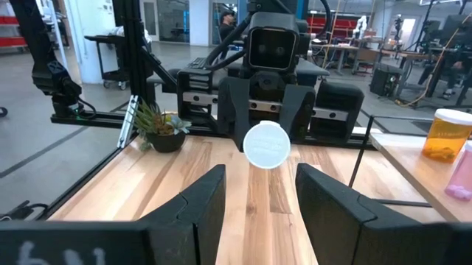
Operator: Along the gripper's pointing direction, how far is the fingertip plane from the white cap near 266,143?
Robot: 26 millimeters
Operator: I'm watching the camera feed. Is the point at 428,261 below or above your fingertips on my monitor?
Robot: below
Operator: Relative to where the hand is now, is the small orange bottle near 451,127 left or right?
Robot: right
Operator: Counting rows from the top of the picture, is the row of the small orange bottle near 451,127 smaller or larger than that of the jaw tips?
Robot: smaller
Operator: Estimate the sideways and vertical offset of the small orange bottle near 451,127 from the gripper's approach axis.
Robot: 269 millimeters right; 47 millimeters down
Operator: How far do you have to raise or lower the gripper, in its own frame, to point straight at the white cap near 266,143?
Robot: 4 millimeters up
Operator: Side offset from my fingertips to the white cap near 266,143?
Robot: 4 millimeters right
